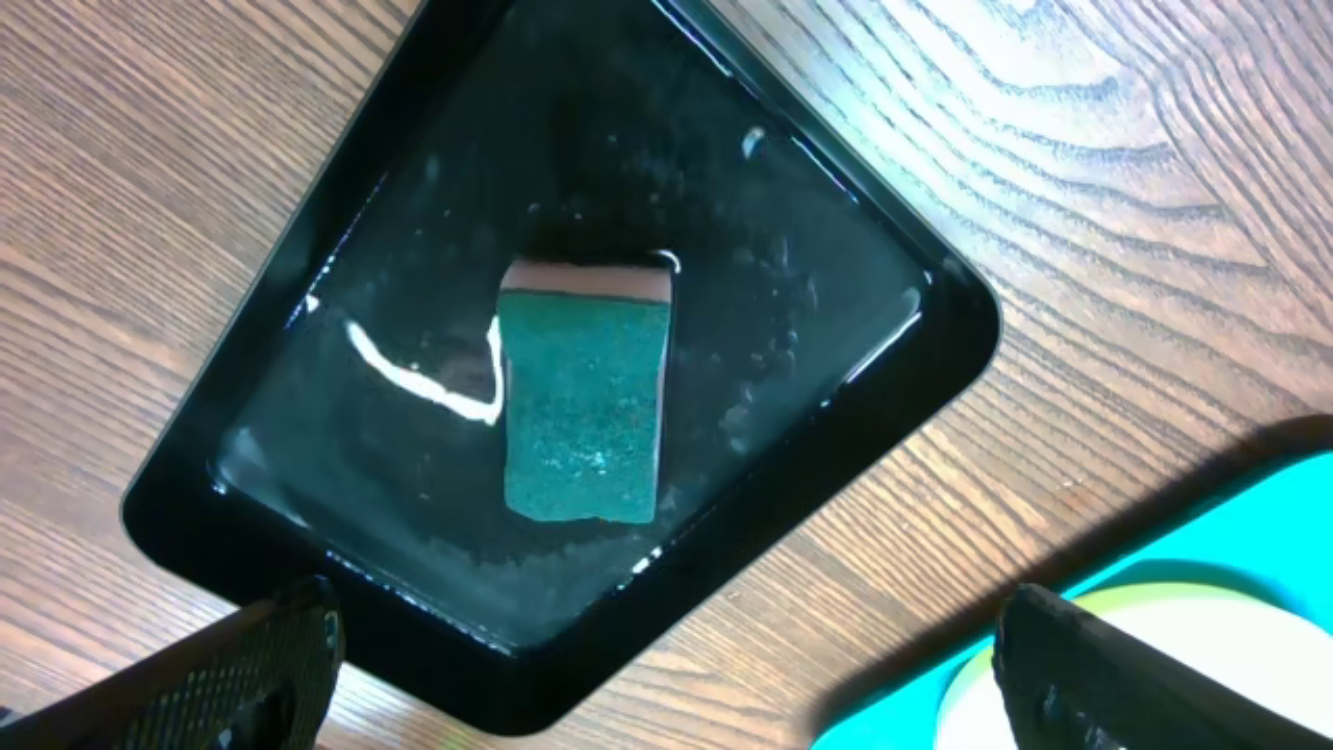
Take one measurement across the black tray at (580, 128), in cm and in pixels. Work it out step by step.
True span ≈ 19.6 cm
Edge pixels: (303, 205), (809, 511)
Span in pixels = √((809 − 303)² + (511 − 205)²) = 591 px
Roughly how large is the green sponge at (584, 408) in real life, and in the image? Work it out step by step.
True span ≈ 9.1 cm
Edge pixels: (584, 267), (584, 517)
Span in pixels = 517 − 267 = 250 px
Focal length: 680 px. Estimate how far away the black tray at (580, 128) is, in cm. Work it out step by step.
Distance = focal length × true span ÷ span in pixels = 680 × 19.6 ÷ 591 = 22.6 cm
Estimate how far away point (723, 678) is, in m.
0.34
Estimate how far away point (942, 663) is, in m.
0.32
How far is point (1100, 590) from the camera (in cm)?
29.9
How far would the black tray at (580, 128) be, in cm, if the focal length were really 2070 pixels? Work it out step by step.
Distance = focal length × true span ÷ span in pixels = 2070 × 19.6 ÷ 591 = 68.6 cm
